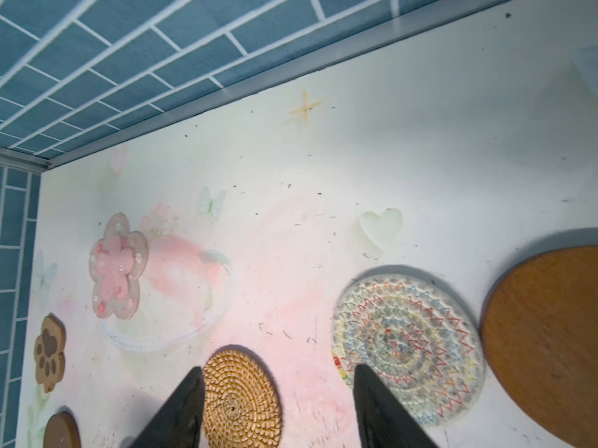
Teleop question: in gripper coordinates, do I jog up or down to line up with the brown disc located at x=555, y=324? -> down
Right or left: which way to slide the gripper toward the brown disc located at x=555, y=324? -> right
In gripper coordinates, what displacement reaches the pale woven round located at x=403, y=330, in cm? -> 10.1 centimeters right, 6.5 centimeters down, 8.3 centimeters forward
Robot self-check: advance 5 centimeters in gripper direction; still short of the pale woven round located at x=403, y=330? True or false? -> true
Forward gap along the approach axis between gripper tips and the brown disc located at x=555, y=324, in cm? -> 5.4 centimeters
